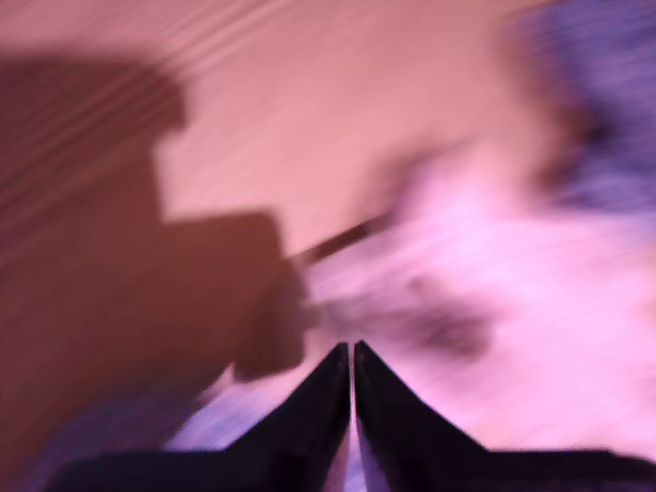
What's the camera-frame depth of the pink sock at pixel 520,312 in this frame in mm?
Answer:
I'd say 245 mm.
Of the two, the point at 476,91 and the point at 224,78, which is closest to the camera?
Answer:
The closer one is the point at 224,78.
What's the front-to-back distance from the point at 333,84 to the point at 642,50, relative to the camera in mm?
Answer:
43 mm.
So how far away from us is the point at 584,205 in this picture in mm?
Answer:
About 266 mm.
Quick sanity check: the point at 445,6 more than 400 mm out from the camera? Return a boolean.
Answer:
False
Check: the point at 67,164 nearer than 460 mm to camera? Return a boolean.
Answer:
True
